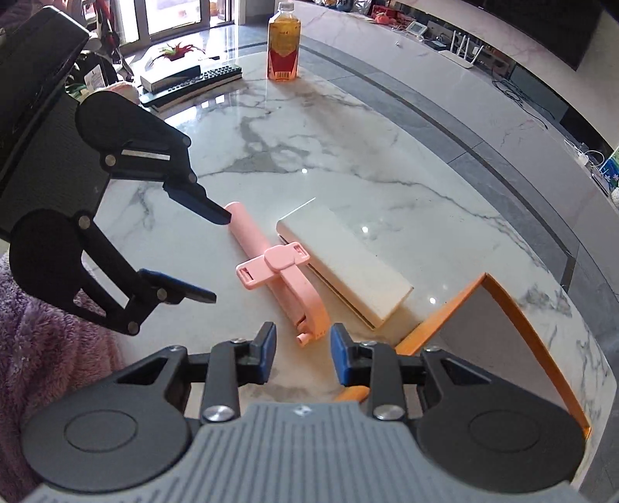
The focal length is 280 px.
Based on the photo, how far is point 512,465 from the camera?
3.3cm

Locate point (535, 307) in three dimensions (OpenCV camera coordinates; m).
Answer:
(0.341, 0.069, 0.322)

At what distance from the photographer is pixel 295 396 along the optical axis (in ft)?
0.830

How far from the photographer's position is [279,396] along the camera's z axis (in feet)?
0.824

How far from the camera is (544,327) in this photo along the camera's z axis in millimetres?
307

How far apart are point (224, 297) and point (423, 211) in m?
0.291

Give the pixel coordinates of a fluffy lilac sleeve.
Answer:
(46, 340)

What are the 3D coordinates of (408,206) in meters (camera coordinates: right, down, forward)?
(0.147, -0.077, 0.385)

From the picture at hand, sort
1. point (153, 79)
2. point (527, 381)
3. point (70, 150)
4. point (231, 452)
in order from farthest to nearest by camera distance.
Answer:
point (153, 79), point (527, 381), point (70, 150), point (231, 452)

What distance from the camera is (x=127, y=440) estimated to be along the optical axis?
42 mm

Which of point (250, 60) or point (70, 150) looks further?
point (250, 60)

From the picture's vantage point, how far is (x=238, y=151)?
0.403 m

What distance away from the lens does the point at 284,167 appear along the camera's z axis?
39.6cm

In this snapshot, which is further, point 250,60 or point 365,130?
point 250,60

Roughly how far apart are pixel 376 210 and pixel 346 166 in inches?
3.42

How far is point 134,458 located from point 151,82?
619mm

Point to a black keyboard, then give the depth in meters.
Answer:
[193,83], 0.466 meters

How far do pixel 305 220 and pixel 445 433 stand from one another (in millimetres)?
274

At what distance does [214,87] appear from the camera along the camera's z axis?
499mm
